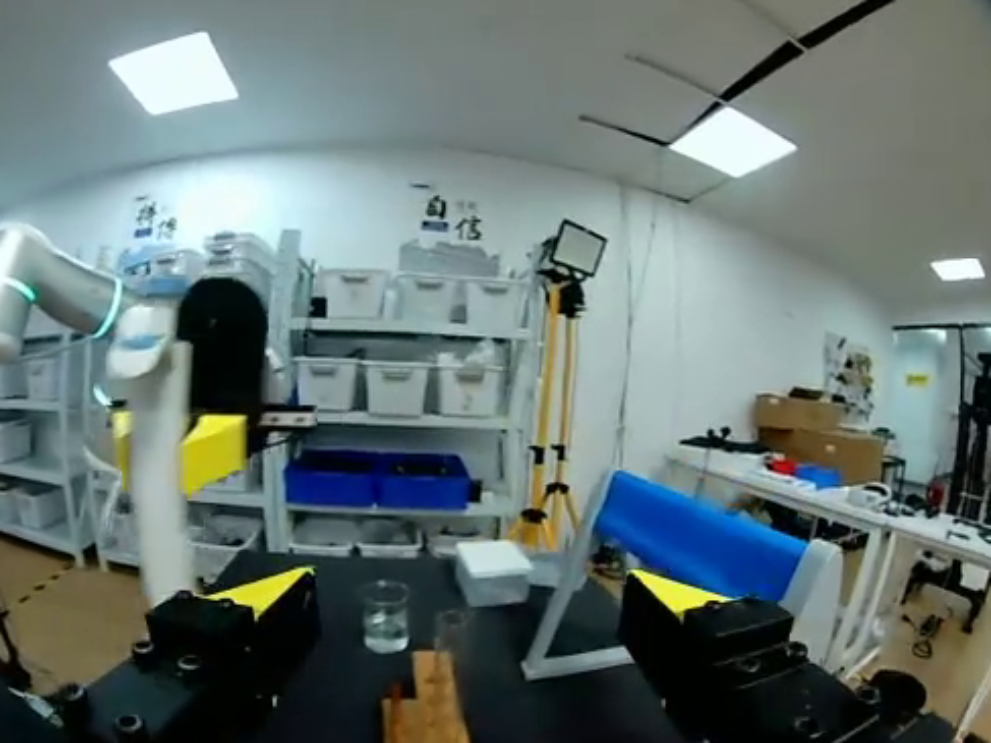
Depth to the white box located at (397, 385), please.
Roughly 181.8 cm from the viewpoint.
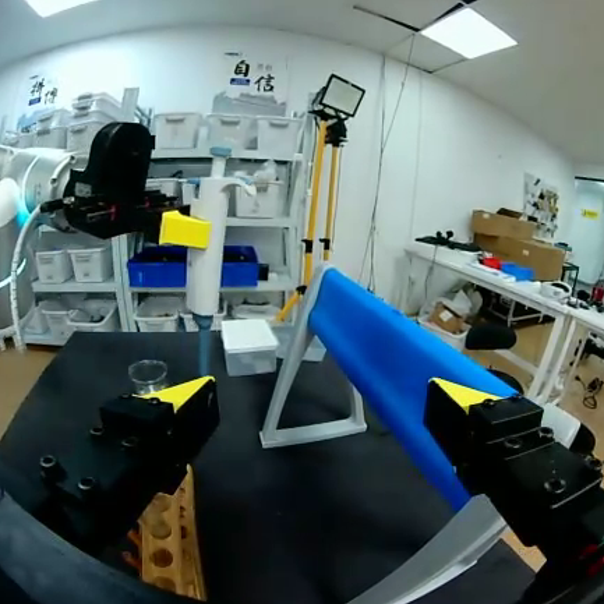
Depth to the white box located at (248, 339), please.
Roughly 56.4 cm from the viewpoint.
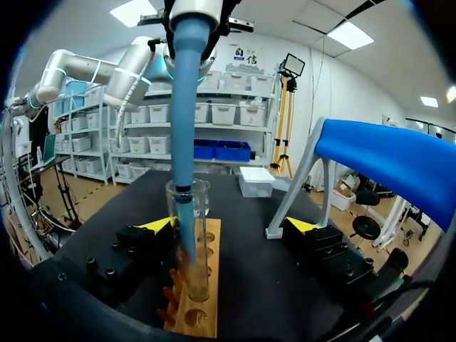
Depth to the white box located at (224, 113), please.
Roughly 158.8 cm from the viewpoint.
